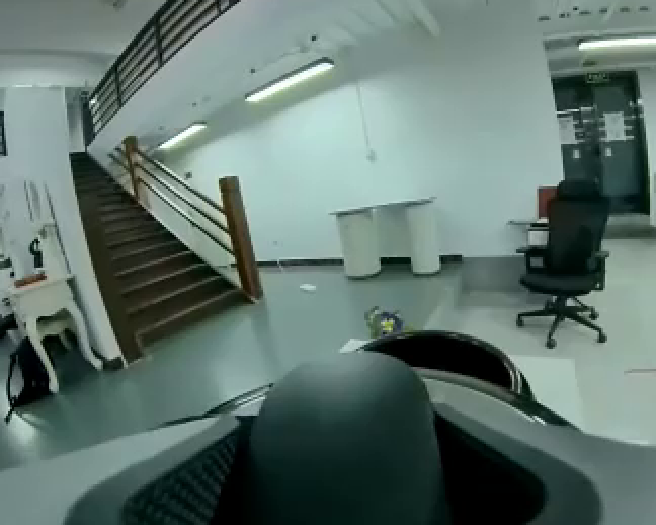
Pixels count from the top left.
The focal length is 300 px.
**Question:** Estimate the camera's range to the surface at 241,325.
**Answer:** 2.488 m

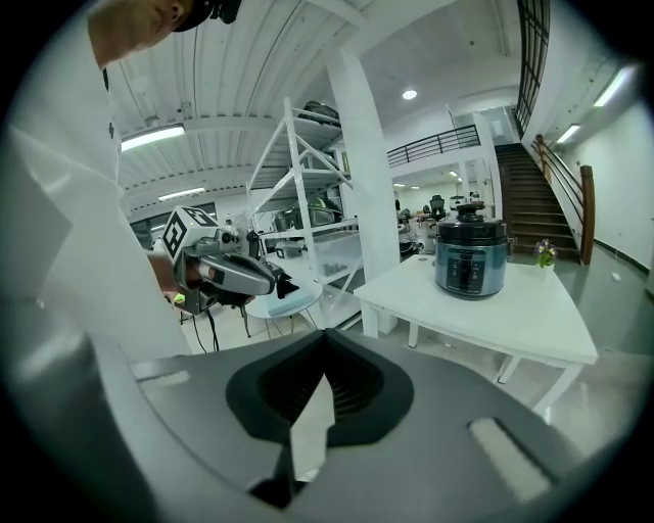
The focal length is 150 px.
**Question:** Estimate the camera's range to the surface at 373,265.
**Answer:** 1.229 m

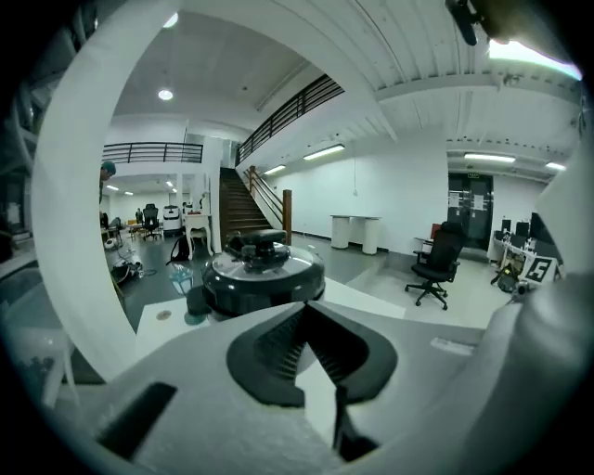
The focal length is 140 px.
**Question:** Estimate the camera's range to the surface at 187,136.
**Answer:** 4.165 m

